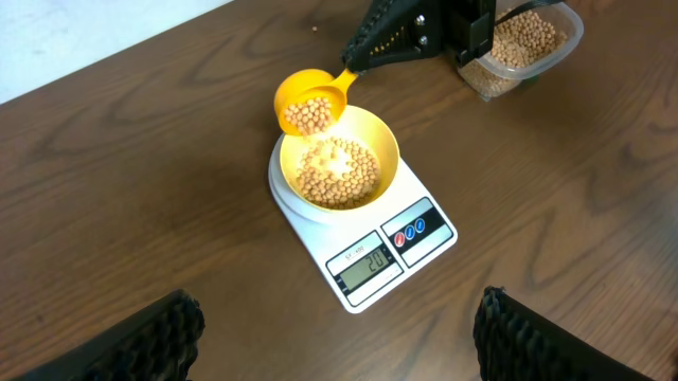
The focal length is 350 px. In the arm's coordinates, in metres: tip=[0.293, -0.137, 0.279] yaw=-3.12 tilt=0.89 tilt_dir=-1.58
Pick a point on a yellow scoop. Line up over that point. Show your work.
Yellow scoop: pixel (309, 84)
Where the gripper would land: (328, 338)
Gap right in the picture ≈ -0.021 m
Gap up in the picture ≈ 0.189 m
Picture right, in the arm's axes = (cos(yaw), sin(yaw)) = (cos(-3.12), sin(-3.12)) = (-1.000, -0.022)
Picture up, in the arm's axes = (-sin(yaw), cos(yaw)) = (0.022, -1.000)
Move = gap right × picture right + gap up × picture up = -0.021 × (-1.000, -0.022) + 0.189 × (0.022, -1.000) = (0.025, -0.189) m
Target = tip + move = (0.293, -0.137) + (0.025, -0.189) = (0.318, -0.326) m
Distance to move = √(0.025² + (-0.189)²) = 0.191 m
Lined up to begin with (within 0.02 m)? 0.191 ≥ 0.02, so no
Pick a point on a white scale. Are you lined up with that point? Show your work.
White scale: pixel (373, 243)
Where the gripper would land: (328, 338)
Gap right in the picture ≈ 0.047 m
Gap up in the picture ≈ 0.095 m
Picture right, in the arm's axes = (cos(yaw), sin(yaw)) = (cos(-3.12), sin(-3.12)) = (-1.000, -0.022)
Picture up, in the arm's axes = (-sin(yaw), cos(yaw)) = (0.022, -1.000)
Move = gap right × picture right + gap up × picture up = 0.047 × (-1.000, -0.022) + 0.095 × (0.022, -1.000) = (-0.045, -0.096) m
Target = tip + move = (0.293, -0.137) + (-0.045, -0.096) = (0.248, -0.233) m
Distance to move = √((-0.045)² + (-0.096)²) = 0.106 m
Lined up (within 0.02 m)? 0.106 ≥ 0.02, so no
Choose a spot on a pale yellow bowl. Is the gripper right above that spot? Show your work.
Pale yellow bowl: pixel (358, 126)
Where the gripper would land: (328, 338)
Gap right in the picture ≈ 0.028 m
Gap up in the picture ≈ 0.212 m
Picture right, in the arm's axes = (cos(yaw), sin(yaw)) = (cos(-3.12), sin(-3.12)) = (-1.000, -0.022)
Picture up, in the arm's axes = (-sin(yaw), cos(yaw)) = (0.022, -1.000)
Move = gap right × picture right + gap up × picture up = 0.028 × (-1.000, -0.022) + 0.212 × (0.022, -1.000) = (-0.023, -0.213) m
Target = tip + move = (0.293, -0.137) + (-0.023, -0.213) = (0.270, -0.350) m
Distance to move = √((-0.023)² + (-0.213)²) = 0.214 m
Lined up (within 0.02 m)? 0.214 ≥ 0.02, so no
